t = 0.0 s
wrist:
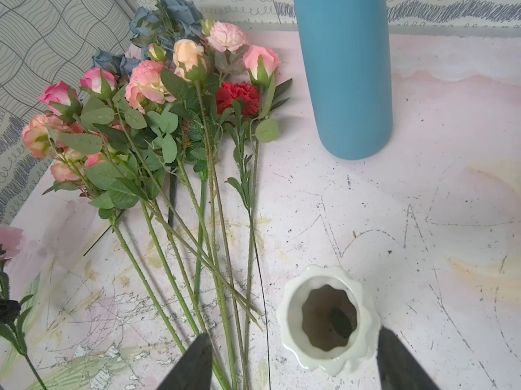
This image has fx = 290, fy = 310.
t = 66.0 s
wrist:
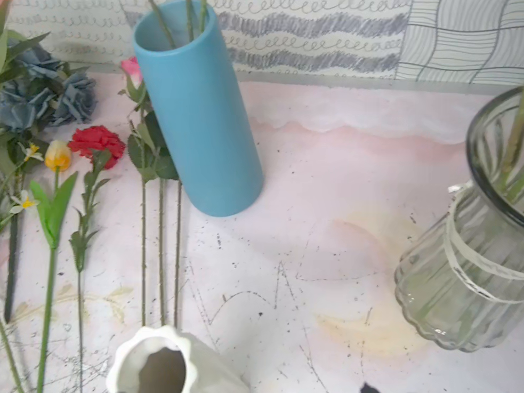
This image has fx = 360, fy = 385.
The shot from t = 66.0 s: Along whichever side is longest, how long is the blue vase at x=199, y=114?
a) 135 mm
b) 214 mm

b)

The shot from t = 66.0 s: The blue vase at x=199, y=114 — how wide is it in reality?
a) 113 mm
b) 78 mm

b)

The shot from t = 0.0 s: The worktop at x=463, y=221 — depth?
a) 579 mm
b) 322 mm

b)

